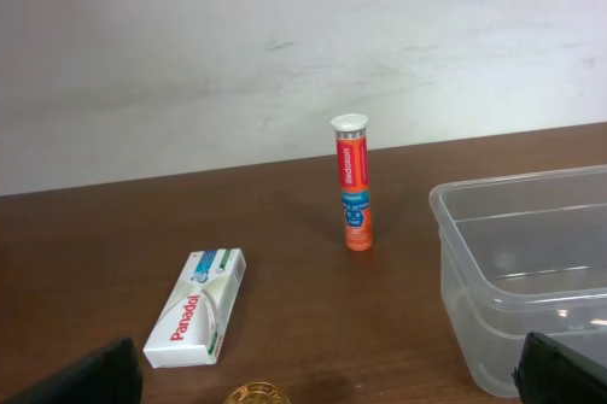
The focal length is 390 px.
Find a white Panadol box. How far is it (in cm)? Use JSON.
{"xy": [182, 344], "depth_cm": 29.2}
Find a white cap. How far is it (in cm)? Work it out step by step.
Location: (349, 122)
Edge pixels: (331, 123), (366, 123)
Size in the image = 366 - 331 = 35 px
Real size ≈ 3.0 cm
Depth = focal length × real size / size in the image = 390 × 3.0 / 35 = 33.4 cm
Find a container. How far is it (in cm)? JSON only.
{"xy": [579, 246], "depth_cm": 34.1}
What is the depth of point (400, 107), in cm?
59.3
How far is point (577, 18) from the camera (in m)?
0.541
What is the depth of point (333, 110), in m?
0.588
